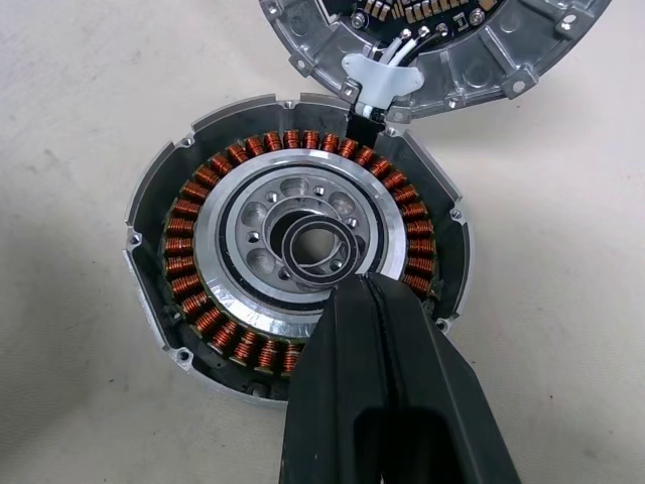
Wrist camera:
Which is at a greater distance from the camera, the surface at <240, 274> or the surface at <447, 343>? The surface at <240, 274>
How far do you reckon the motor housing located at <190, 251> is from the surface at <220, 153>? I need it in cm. 3.4 cm
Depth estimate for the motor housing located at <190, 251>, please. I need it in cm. 11.1 cm
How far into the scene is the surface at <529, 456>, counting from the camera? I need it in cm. 11.5 cm
